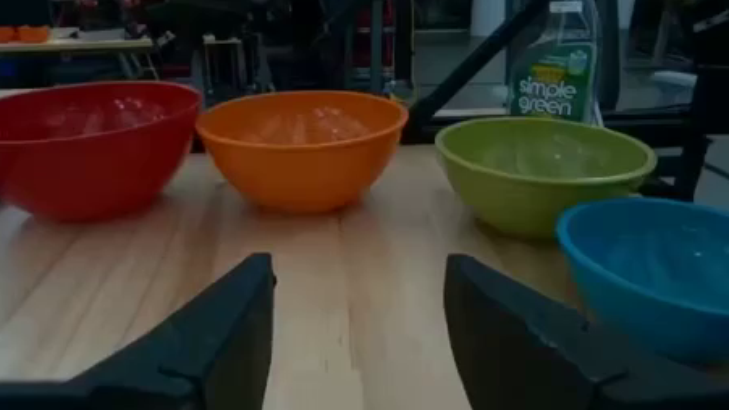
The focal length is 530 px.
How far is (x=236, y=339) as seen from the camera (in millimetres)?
70

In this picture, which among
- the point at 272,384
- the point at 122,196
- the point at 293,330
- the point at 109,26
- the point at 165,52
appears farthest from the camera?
the point at 109,26

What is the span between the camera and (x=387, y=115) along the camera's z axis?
0.573 m

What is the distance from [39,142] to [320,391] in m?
0.316

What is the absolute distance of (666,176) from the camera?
831mm

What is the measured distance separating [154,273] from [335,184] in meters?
0.183

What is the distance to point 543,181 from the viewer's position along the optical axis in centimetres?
43.4

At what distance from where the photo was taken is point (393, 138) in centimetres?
51.5

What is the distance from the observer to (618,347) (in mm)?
71

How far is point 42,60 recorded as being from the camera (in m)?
2.945

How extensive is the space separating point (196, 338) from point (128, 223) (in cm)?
50.8

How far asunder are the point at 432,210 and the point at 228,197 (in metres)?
0.227

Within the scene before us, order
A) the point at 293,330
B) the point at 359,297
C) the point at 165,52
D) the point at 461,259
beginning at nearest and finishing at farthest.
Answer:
the point at 461,259
the point at 293,330
the point at 359,297
the point at 165,52

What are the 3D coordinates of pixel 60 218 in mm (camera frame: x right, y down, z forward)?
(-307, 14, 503)

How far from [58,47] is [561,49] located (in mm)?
2700

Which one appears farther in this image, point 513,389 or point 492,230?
point 492,230

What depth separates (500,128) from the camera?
604 mm

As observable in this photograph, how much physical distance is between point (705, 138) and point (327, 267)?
671 millimetres

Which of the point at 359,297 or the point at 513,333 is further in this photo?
the point at 359,297

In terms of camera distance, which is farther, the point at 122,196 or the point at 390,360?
the point at 122,196

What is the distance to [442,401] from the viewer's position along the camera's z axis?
316mm

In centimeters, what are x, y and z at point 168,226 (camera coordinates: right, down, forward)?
(-19.9, 2.2, 51.7)

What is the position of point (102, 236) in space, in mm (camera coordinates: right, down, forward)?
(-259, 31, 498)
